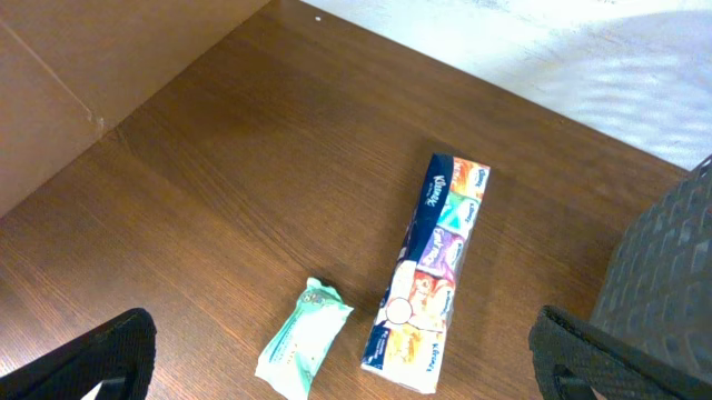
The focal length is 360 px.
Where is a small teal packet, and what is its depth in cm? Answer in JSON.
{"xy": [293, 355], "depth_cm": 36.1}
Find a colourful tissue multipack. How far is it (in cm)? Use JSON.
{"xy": [408, 332], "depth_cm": 35.6}
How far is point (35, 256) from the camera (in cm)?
46.3
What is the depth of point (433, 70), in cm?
60.4
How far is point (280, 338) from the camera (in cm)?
37.5
